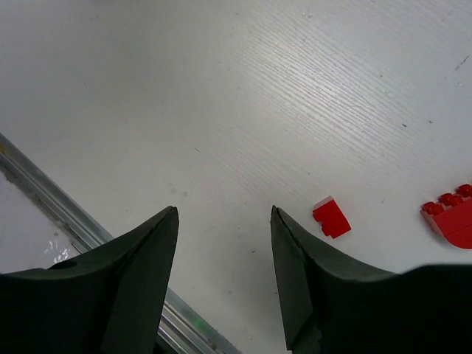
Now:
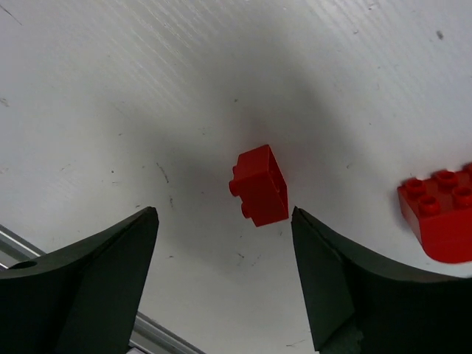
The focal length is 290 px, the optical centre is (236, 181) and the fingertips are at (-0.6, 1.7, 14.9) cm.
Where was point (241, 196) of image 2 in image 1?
[321, 220]
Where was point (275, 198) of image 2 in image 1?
[340, 218]
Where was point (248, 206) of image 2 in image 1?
[326, 226]
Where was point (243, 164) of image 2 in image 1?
[318, 207]
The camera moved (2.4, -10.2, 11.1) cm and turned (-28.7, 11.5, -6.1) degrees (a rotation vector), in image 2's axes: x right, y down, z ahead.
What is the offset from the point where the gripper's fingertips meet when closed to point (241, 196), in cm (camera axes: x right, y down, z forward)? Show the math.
In image 1: (321, 220)
Lens distortion: small
Without the rotation = (321, 220) rotated by (28.7, -11.5, 6.1) degrees = (266, 77)
Shift in y = 77 - 196 = -119 px
Pixels from centre = 77 - 181 = -104 px
Depth = (focal length · move down - pixels from centre · move ahead) / shift = (290 · (-10.2) - (-104) · 11.1) / (-119) = (-2958 - (-1154.4)) / (-119) = -1803.6 / (-119) = 15.2 cm
Right of the camera = (x - centre x) · depth / focal length = (241 - 236) · 15.2 / 290 = 0.3 cm
Down from the camera = (y - centre y) · depth / focal length = (196 - 181) · 15.2 / 290 = 0.8 cm
From the fingertips = (right, down, depth) - fingertips = (0.3, 0.8, 15.2) - (-0.6, 1.7, 14.9) = (0.9, -0.9, 0.3) cm
Between the fingers? maybe
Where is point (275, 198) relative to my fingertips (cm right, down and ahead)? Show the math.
In image 1: (340, 218)
Lens distortion: small
Without the rotation = (340, 218) rotated by (28.7, -11.5, 6.1) degrees = (284, 77)
Shift in y = 77 - 198 = -121 px
Pixels from centre = 77 - 181 = -104 px
Depth = (focal length · move down - pixels from centre · move ahead) / shift = (290 · (-10.2) - (-104) · 11.1) / (-121) = (-2958 - (-1154.4)) / (-121) = -1803.6 / (-121) = 14.9 cm
Right of the camera = (x - centre x) · depth / focal length = (275 - 236) · 14.9 / 290 = 2.0 cm
Down from the camera = (y - centre y) · depth / focal length = (198 - 181) · 14.9 / 290 = 0.9 cm
From the fingertips = (right, down, depth) - fingertips = (2.0, 0.9, 14.9) - (-0.6, 1.7, 14.9) = (2.6, -0.8, 0.0) cm
Between the fingers? maybe
